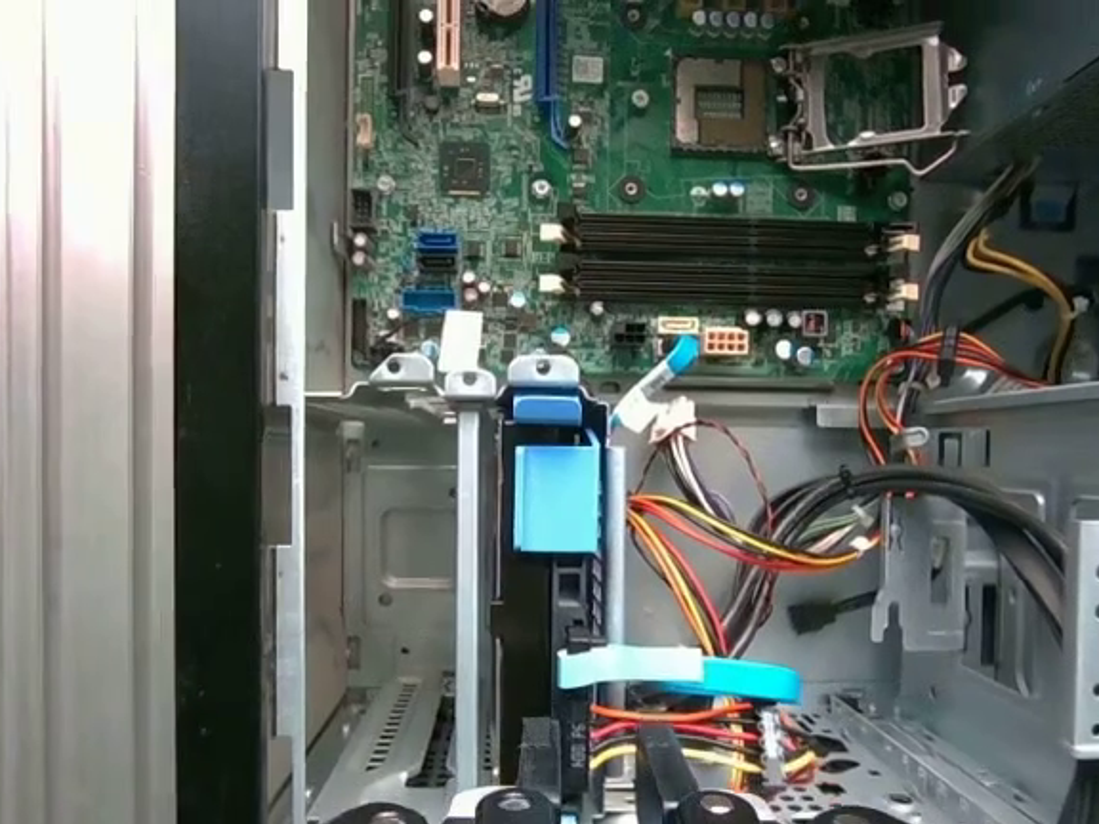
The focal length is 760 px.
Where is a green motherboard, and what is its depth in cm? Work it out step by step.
Pixel: (586, 142)
Edges: (352, 191), (909, 191)
Span in pixels = 909 − 352 = 557 px
True span ≈ 24.6 cm
Depth = focal length × true span ÷ span in pixels = 760 × 24.6 ÷ 557 = 33.6 cm
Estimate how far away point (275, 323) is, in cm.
17.3
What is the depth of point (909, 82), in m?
0.33
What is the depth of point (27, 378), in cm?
33.5
